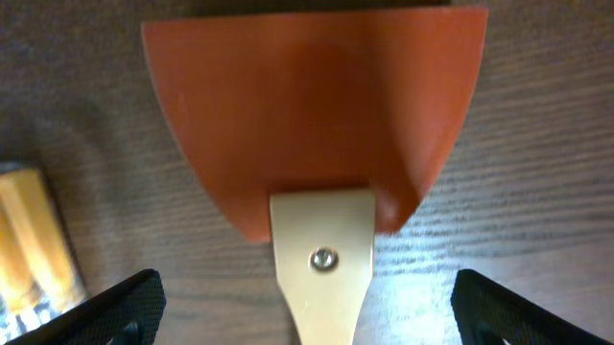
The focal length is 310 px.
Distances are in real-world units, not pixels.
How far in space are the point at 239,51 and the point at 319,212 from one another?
0.052 m

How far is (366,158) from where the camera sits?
0.093m

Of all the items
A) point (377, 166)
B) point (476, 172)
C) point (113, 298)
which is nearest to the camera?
point (113, 298)

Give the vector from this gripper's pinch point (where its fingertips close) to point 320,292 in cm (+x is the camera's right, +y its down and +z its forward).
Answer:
(0.6, 0.7, 1.1)

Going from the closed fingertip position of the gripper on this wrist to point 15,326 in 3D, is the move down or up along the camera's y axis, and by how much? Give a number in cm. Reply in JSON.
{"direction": "down", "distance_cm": 3.0}

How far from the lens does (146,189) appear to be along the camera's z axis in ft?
0.376

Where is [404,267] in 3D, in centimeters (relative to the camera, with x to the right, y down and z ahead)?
(4.1, 3.9, 12.6)

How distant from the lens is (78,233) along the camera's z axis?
4.69 inches

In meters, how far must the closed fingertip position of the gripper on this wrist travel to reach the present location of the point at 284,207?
0.024

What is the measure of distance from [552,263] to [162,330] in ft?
0.546

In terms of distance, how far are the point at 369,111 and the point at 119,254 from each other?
10.9cm

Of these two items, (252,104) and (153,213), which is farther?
(153,213)

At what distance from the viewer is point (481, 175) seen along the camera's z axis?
0.381 feet

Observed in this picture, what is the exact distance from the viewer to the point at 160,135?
10.9cm

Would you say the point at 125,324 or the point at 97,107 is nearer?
the point at 125,324

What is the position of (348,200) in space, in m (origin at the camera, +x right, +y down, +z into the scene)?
(0.014, 0.009, 0.095)

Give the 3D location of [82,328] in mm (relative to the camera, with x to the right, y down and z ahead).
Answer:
(-45, 32, 63)

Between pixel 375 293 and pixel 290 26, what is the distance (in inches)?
4.20

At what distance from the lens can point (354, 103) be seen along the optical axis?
0.291 ft

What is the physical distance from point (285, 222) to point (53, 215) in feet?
0.284

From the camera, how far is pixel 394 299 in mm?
130

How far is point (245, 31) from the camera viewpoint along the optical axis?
3.30 inches

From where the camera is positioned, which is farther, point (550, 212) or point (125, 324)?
point (550, 212)

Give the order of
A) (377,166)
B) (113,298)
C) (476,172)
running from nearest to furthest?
(113,298) < (377,166) < (476,172)

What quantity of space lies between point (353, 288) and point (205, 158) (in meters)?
0.065

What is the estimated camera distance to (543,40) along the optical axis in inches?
4.07

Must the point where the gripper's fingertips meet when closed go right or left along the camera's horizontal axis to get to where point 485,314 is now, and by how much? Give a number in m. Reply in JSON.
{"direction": "right", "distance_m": 0.046}
